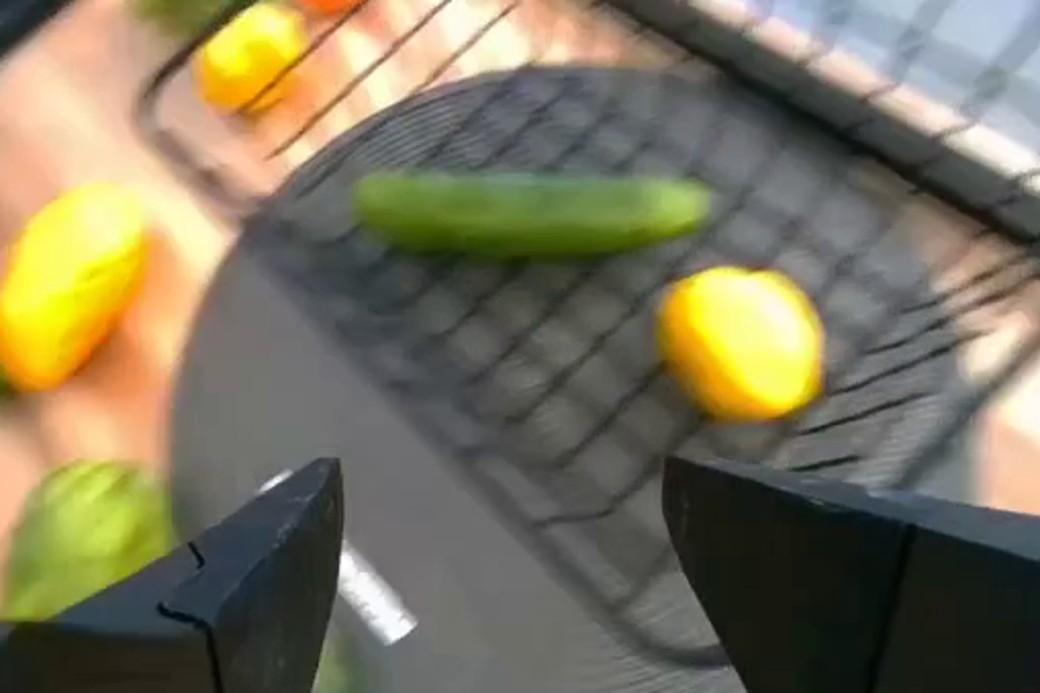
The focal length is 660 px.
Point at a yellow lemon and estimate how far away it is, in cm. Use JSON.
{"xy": [740, 330], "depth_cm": 26.3}
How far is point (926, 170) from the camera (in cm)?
30.4
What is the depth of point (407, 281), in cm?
34.8
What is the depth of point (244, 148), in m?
0.406
